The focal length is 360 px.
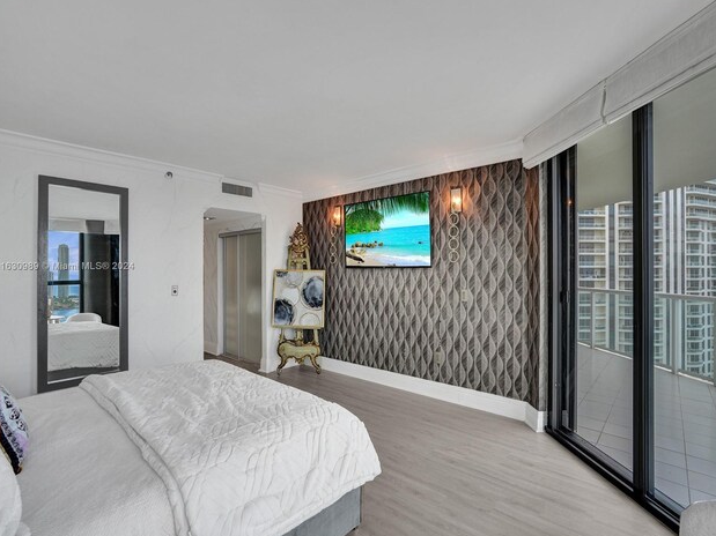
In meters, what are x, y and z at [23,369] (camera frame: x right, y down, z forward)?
(-2.80, 0.85, 3.04)

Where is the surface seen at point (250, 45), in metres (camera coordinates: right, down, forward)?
(-0.55, -1.13, 1.85)

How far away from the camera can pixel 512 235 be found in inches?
134

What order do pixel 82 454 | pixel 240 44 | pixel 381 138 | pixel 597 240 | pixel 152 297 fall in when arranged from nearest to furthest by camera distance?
pixel 82 454 → pixel 240 44 → pixel 597 240 → pixel 381 138 → pixel 152 297

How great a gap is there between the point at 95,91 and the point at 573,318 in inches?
148

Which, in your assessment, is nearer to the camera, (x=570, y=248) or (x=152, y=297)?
(x=570, y=248)

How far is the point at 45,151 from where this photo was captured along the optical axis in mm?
3157

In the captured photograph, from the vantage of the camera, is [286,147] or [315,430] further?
[286,147]

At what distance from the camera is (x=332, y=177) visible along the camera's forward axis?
4.47m

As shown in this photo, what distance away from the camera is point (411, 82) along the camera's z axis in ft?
7.30

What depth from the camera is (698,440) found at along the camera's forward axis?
7.07 feet

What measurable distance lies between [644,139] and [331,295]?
12.3 feet

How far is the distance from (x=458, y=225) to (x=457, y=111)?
4.44 feet

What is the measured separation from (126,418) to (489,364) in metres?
2.97

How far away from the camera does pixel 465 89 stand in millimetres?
2320

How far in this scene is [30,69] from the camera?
2.05m

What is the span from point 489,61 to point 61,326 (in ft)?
12.8

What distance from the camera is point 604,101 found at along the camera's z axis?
7.23 ft

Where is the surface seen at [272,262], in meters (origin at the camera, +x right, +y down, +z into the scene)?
(-1.18, -0.07, 5.03)

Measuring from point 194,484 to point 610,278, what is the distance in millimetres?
2732

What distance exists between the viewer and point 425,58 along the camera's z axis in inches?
77.6

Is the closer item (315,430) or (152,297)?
(315,430)

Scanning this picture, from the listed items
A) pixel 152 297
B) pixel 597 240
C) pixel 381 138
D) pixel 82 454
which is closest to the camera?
pixel 82 454
